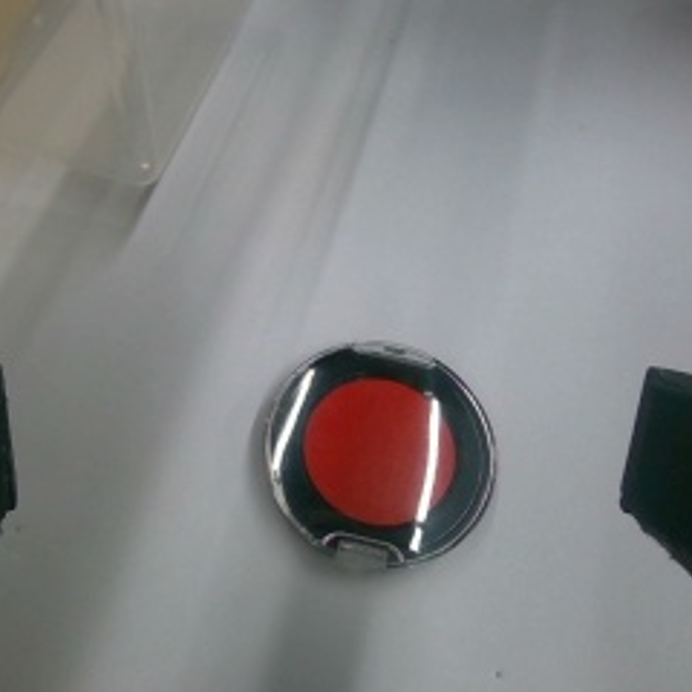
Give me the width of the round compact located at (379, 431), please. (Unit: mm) 61 mm.
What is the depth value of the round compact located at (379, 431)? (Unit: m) 0.171 m.
